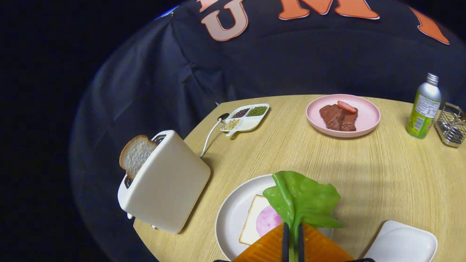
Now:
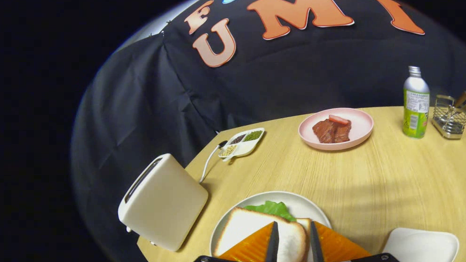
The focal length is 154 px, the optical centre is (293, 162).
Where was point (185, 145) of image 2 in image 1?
[183, 116]
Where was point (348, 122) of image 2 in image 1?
[355, 110]
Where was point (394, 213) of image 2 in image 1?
[388, 206]
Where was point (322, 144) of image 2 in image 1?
[329, 130]
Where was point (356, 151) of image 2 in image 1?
[360, 141]
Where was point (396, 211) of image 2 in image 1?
[389, 204]
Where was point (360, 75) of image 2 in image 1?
[374, 66]
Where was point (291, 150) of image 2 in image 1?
[297, 131]
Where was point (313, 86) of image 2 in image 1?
[324, 68]
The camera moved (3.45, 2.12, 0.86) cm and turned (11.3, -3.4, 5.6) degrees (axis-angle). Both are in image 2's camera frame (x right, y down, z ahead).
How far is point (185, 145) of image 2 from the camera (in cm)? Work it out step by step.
In image 1: (183, 116)
Lens distortion: too large to triangulate
Estimated depth: about 85.1 cm
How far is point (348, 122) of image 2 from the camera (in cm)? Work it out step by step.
In image 1: (355, 110)
Lens distortion: too large to triangulate
Estimated depth: about 39.0 cm
